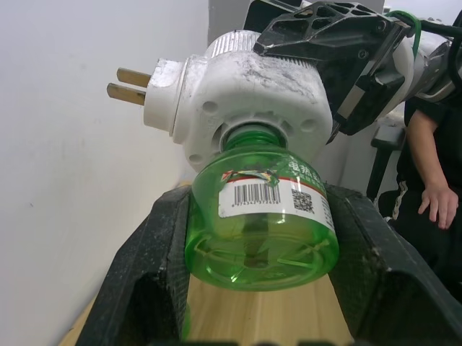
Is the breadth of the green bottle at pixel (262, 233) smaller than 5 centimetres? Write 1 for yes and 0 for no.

1

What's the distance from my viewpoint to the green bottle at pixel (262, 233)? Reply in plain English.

From the viewpoint of this photo, the green bottle at pixel (262, 233) is 6.2 centimetres away.

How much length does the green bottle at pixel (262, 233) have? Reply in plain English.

At its longest, the green bottle at pixel (262, 233) measures roughly 5.2 centimetres.

